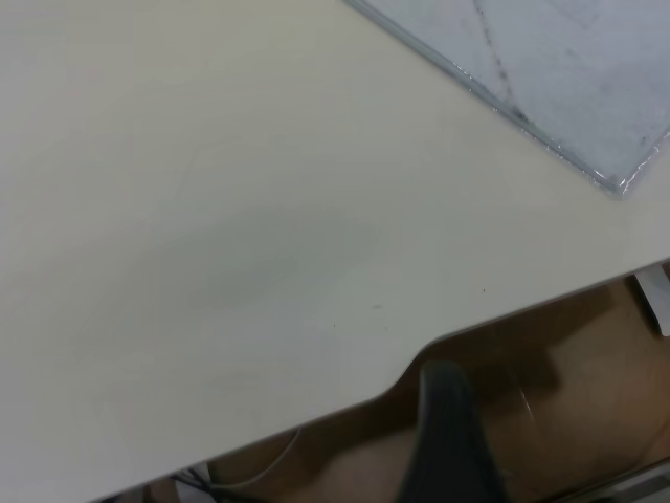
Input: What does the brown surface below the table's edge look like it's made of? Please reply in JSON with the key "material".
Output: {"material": "wood or wood-like board"}
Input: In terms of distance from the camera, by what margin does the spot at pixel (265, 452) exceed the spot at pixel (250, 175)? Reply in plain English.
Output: The gap is 66 centimeters.
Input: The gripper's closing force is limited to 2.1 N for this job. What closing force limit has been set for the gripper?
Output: 2.1 N
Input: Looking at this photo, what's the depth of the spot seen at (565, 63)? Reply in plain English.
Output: The camera is 52 centimeters from the spot seen at (565, 63).
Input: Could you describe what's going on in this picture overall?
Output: A pale, mostly bare tabletop fills most of the view, with a flat, shiny-edged greyish sheet or packet at the upper right. Below the table's edge there is a brown surface with some cables, and a blurry dark shape sits in the foreground at the bottom.
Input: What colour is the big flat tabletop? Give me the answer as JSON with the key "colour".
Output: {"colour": "off-white"}
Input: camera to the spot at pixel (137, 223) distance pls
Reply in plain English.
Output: Close to 49 centimeters.
